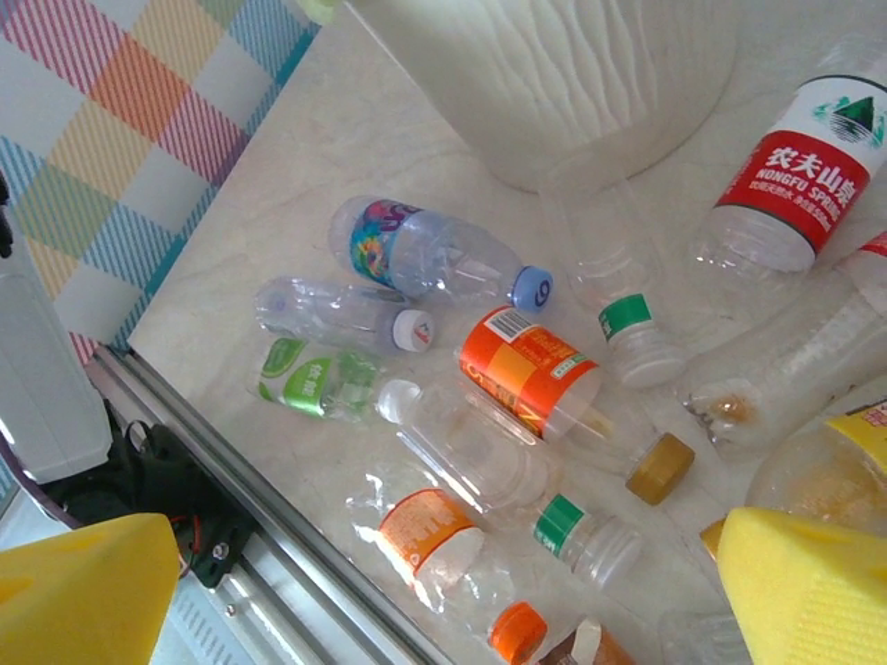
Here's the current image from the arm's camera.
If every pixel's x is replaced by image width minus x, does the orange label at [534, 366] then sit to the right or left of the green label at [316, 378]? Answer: left
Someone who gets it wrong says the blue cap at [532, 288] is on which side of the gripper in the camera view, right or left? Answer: left
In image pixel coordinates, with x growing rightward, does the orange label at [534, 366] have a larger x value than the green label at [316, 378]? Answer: yes
